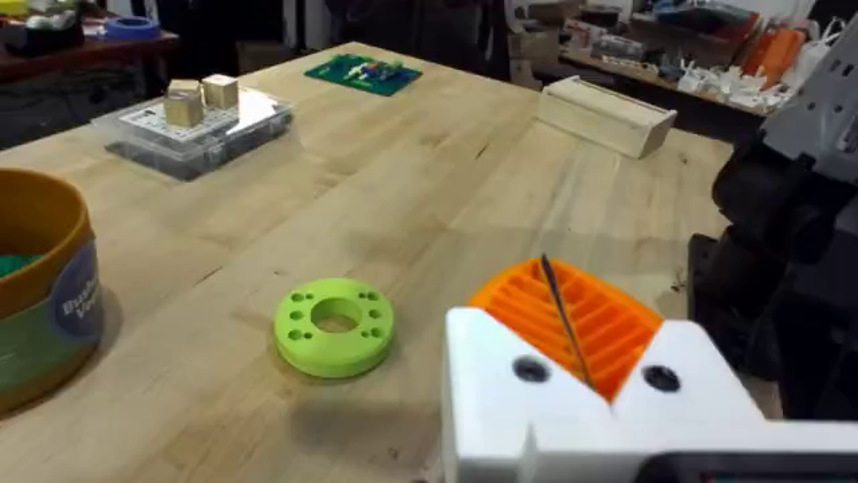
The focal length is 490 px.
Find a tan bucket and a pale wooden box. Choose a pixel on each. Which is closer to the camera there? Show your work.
Tan bucket: at (34, 302), depth: about 25.8 cm
Pale wooden box: at (606, 113), depth: about 73.0 cm
Comparison: 25.8 < 73.0
Closer to the camera: tan bucket
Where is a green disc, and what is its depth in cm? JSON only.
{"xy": [333, 322], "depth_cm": 37.5}
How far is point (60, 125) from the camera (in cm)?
217.2
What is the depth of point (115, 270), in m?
0.394
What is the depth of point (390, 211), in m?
0.520
